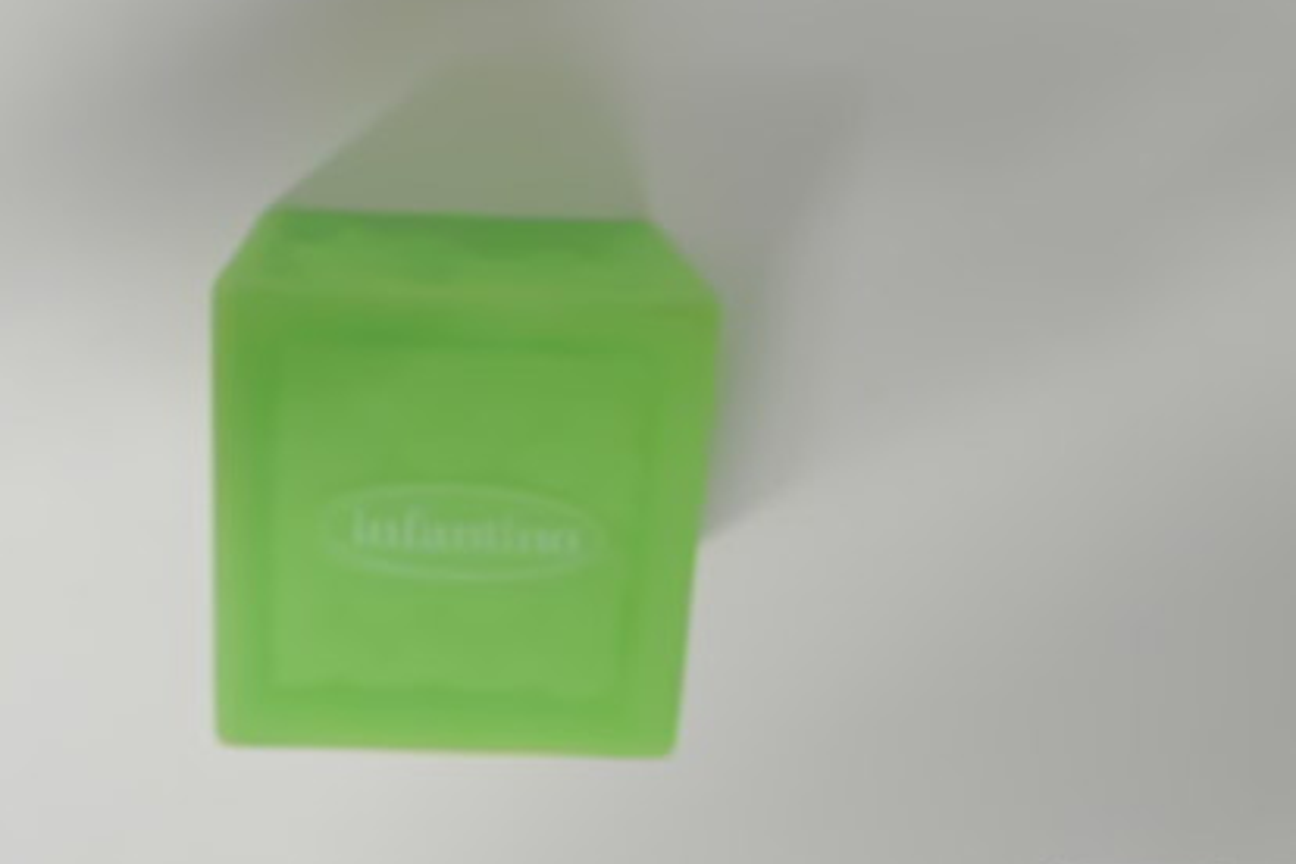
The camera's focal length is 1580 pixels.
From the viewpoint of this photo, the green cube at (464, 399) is 17.2 centimeters away.
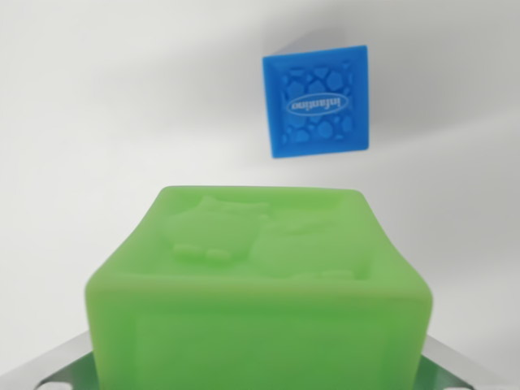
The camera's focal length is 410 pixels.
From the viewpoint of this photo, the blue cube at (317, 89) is 21.9 centimeters away.
